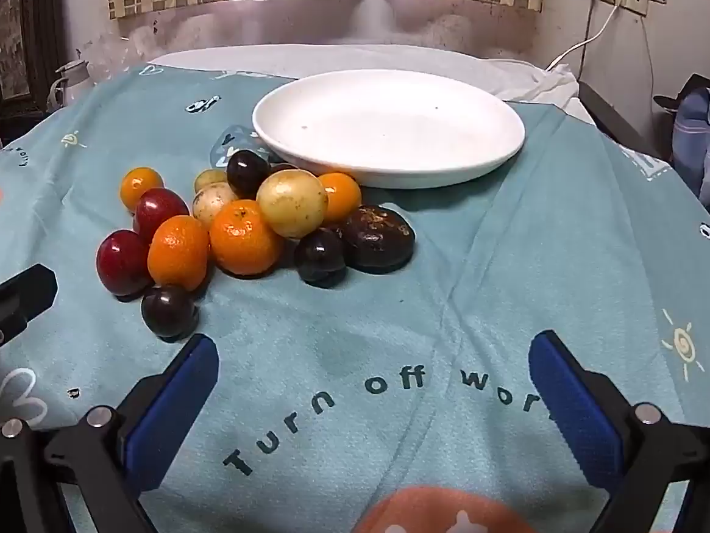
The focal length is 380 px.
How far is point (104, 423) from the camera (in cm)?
5.6
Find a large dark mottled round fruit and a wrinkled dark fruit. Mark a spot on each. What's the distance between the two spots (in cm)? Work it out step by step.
Large dark mottled round fruit: at (378, 239), depth ≈ 21.7 cm
Wrinkled dark fruit: at (250, 170), depth ≈ 23.2 cm
Difference in the image plane ≈ 9.4 cm
Depth difference = 23.2 - 21.7 = 1.5 cm
Straight-line distance = sqrt(difference in the image plane^2 + depth difference^2) = sqrt(9.4^2 + 1.5^2) = 9.5 cm
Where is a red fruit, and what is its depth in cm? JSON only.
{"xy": [121, 255], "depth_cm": 18.3}
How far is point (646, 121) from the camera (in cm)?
103.8
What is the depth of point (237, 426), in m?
0.138
